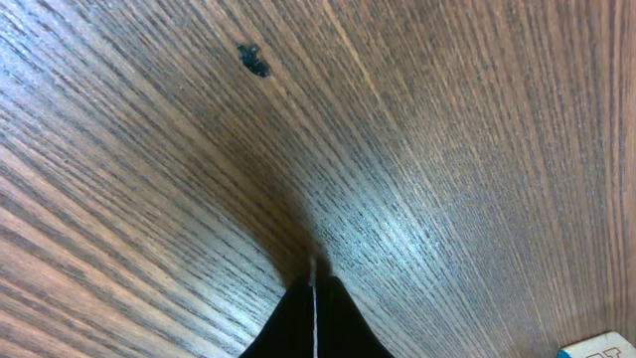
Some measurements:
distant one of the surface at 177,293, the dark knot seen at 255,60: The surface at 177,293
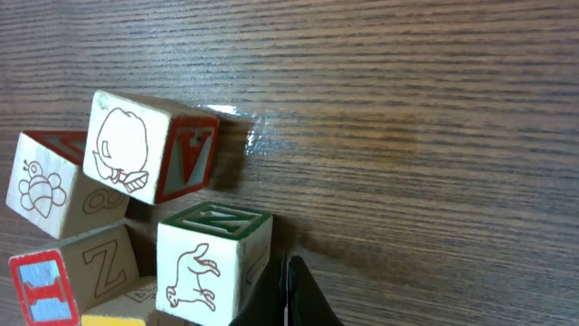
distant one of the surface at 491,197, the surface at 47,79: The surface at 47,79
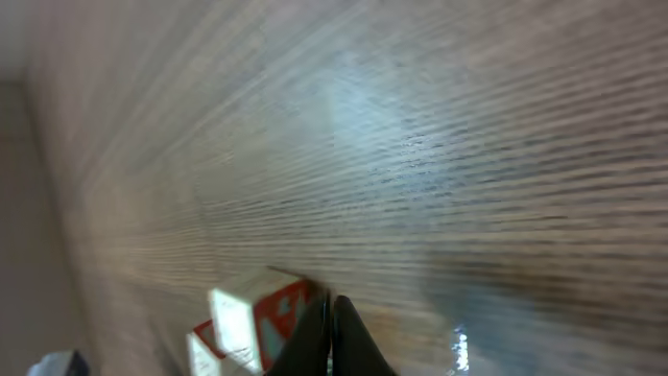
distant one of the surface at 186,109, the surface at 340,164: The surface at 186,109
